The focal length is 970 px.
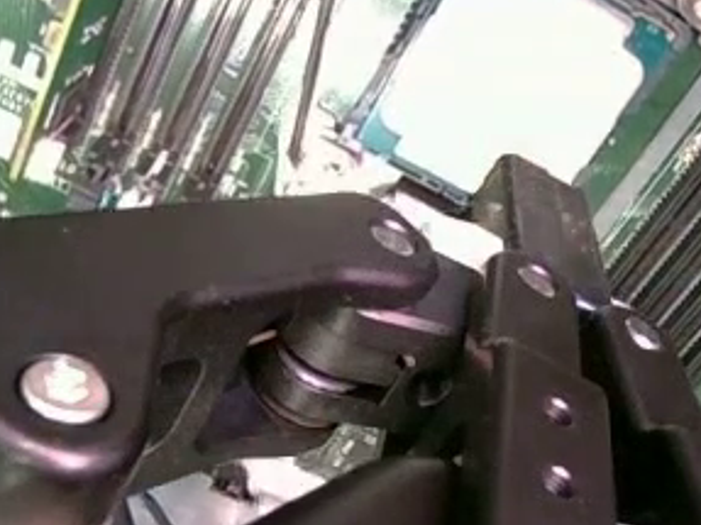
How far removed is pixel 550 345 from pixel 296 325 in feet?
0.10

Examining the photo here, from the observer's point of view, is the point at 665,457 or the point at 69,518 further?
the point at 665,457

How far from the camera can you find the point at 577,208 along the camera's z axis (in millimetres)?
159

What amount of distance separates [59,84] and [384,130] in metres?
0.07

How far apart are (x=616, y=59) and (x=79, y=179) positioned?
0.11 metres

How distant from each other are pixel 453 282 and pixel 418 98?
0.08 m

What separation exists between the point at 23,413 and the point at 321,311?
0.141ft

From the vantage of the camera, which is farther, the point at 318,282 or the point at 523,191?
the point at 523,191

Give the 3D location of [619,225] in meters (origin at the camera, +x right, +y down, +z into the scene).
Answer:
(0.061, -0.008, 0.215)

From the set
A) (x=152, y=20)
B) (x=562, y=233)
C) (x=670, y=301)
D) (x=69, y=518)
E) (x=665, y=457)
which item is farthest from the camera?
(x=670, y=301)

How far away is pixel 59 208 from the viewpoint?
0.24 m

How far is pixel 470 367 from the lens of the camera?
0.346 feet

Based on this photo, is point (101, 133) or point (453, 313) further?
point (101, 133)

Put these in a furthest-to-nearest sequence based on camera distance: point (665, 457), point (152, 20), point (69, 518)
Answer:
point (152, 20) > point (665, 457) > point (69, 518)

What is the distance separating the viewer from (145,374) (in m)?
0.08

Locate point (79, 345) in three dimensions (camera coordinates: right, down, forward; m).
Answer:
(-0.021, 0.007, 0.080)

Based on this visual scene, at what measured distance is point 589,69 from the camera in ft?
0.63

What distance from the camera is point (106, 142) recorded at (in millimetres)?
215

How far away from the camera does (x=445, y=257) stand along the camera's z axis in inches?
5.10

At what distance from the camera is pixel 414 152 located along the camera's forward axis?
0.680 feet

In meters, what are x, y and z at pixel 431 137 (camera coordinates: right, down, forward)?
(0.017, -0.026, 0.204)

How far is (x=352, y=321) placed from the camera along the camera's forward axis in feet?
0.36

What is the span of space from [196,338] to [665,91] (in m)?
0.14
